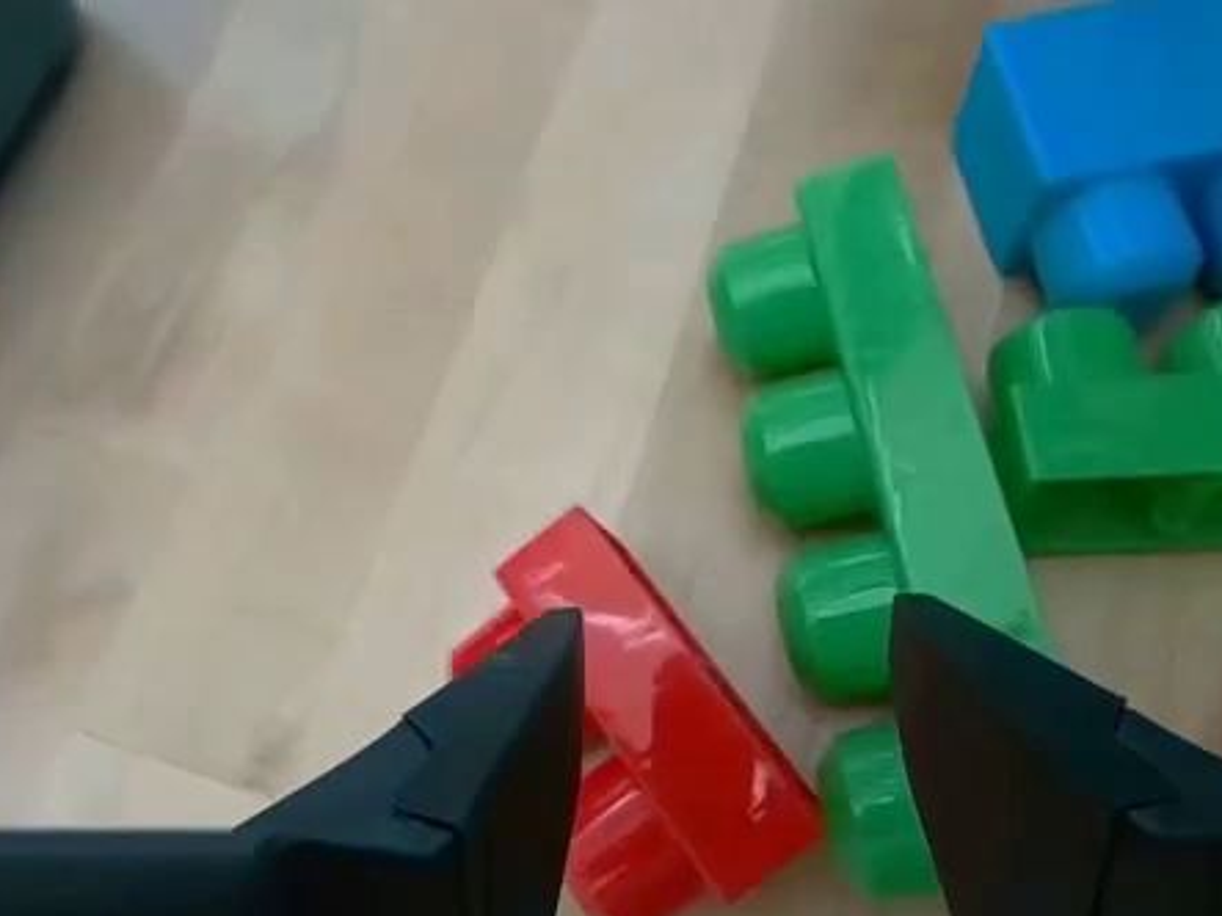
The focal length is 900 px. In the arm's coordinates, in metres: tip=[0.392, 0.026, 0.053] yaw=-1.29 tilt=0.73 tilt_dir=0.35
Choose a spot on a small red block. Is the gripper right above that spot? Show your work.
Small red block: at (657, 724)
Going straight down, the gripper lands at: (716, 695)
Offset right in the picture ≈ -0.008 m
Offset up in the picture ≈ -0.004 m
Picture right, in the arm's axes = (cos(yaw), sin(yaw)) = (cos(-1.29), sin(-1.29)) = (0.277, -0.961)
Picture up, in the arm's axes = (-sin(yaw), cos(yaw)) = (0.961, 0.277)
Move = offset right × picture right + offset up × picture up = -0.008 × (0.277, -0.961) + (-0.004) × (0.961, 0.277) = (-0.006, 0.007) m
Target = tip + move = (0.392, 0.026) + (-0.006, 0.007) = (0.386, 0.033) m
Distance to move = √((-0.006)² + 0.007²) = 0.009 m
Lined up (within 0.02 m)? 0.009 < 0.02, so yes
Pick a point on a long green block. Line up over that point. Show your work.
Long green block: at (892, 525)
Going straight down, the gripper lands at: (716, 695)
Offset right in the picture ≈ 0.028 m
Offset up in the picture ≈ 0.026 m
Picture right, in the arm's axes = (cos(yaw), sin(yaw)) = (cos(-1.29), sin(-1.29)) = (0.277, -0.961)
Picture up, in the arm's axes = (-sin(yaw), cos(yaw)) = (0.961, 0.277)
Move = offset right × picture right + offset up × picture up = 0.028 × (0.277, -0.961) + 0.026 × (0.961, 0.277) = (0.033, -0.020) m
Target = tip + move = (0.392, 0.026) + (0.033, -0.020) = (0.425, 0.006) m
Distance to move = √(0.033² + (-0.020)²) = 0.039 m
Lined up to begin with (within 0.02 m)? 0.039 ≥ 0.02, so no
